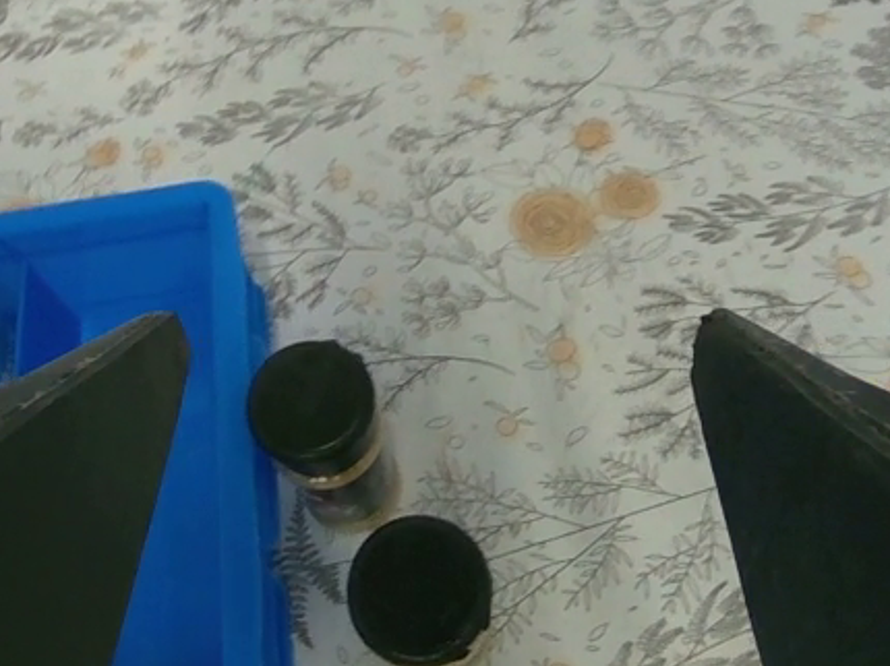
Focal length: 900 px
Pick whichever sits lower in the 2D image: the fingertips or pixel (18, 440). pixel (18, 440)
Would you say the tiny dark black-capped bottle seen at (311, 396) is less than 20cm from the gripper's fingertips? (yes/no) yes
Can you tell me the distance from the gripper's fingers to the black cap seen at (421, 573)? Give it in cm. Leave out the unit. 13.1
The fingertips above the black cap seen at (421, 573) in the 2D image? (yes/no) yes
